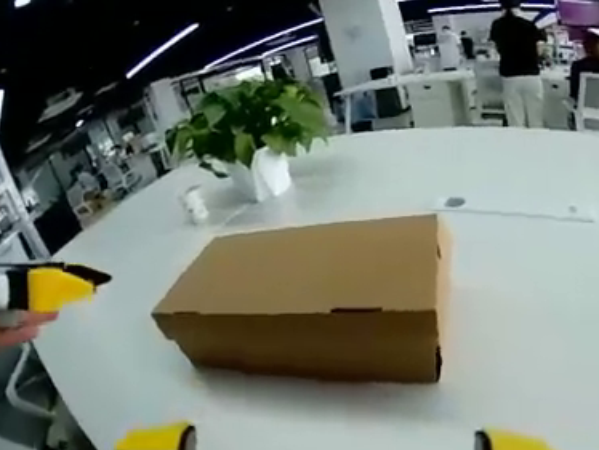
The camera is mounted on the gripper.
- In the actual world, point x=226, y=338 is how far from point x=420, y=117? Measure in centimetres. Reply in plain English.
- distance from point x=226, y=338 to point x=420, y=117 is roughly 322 cm
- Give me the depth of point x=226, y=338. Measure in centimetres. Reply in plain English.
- Seen from the camera, point x=226, y=338 lies at a depth of 32 cm.
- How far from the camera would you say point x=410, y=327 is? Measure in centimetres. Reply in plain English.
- Looking through the camera, point x=410, y=327 is about 23 cm away.
